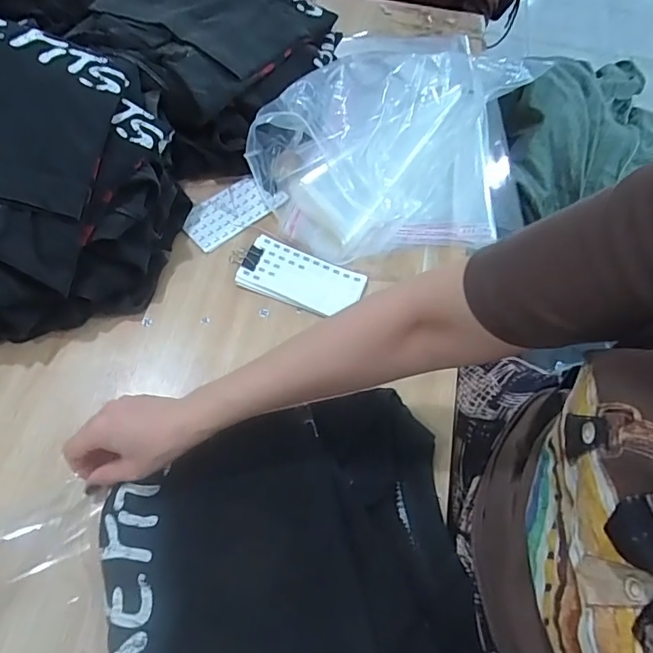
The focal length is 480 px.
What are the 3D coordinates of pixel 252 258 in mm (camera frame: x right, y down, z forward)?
(-91, -82, 567)

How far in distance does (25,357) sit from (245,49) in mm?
467

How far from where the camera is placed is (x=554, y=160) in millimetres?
1370

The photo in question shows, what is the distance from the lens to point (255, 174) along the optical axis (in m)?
0.614

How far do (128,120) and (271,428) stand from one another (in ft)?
1.177

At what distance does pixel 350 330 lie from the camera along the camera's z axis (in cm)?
36.9

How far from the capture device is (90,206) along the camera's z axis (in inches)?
17.81

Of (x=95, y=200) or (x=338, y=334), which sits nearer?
(x=338, y=334)

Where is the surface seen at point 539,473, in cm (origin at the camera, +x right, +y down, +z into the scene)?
(15.3, 10.7, 37.3)

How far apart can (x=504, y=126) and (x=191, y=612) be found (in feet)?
4.276

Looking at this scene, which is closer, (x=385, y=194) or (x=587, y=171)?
(x=385, y=194)

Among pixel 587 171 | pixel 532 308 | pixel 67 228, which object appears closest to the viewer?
pixel 532 308

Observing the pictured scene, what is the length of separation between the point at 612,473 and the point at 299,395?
218 mm

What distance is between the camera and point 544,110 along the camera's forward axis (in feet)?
4.303

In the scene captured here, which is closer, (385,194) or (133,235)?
(133,235)

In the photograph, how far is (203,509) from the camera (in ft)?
1.416

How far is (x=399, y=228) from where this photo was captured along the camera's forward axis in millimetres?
613

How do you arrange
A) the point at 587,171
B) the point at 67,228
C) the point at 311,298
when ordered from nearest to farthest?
the point at 67,228, the point at 311,298, the point at 587,171

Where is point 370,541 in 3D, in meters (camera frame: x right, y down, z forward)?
(0.037, 0.192, 0.441)

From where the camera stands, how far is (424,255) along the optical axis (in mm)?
616

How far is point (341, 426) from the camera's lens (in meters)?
0.486

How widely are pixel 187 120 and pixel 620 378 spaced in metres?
0.534

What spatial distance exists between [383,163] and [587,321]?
368mm
